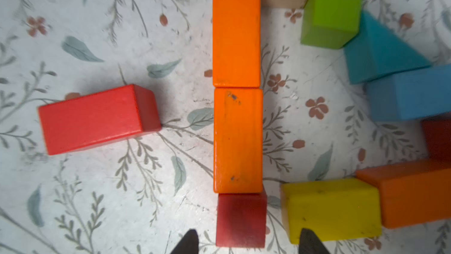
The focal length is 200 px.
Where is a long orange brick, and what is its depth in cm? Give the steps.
Location: (238, 105)
Edge pixels: (213, 140), (262, 140)
Size in pixels = 262 − 213 = 49 px
Actual size ≈ 2.9 cm
Depth = focal length × actual size ÷ size in pixels = 200 × 2.9 ÷ 49 = 11.8 cm
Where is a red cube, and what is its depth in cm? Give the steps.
Location: (242, 208)
Edge pixels: (217, 217), (266, 220)
Size in pixels = √((266 − 217)² + (220 − 217)²) = 49 px
Actual size ≈ 2.9 cm
Depth = focal length × actual size ÷ size in pixels = 200 × 2.9 ÷ 49 = 11.8 cm
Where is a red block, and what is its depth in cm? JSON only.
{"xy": [86, 122], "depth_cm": 11.9}
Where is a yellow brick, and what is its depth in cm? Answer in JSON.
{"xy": [332, 207], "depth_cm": 12.4}
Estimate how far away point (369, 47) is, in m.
0.128
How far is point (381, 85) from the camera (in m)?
0.138
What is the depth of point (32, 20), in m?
0.144
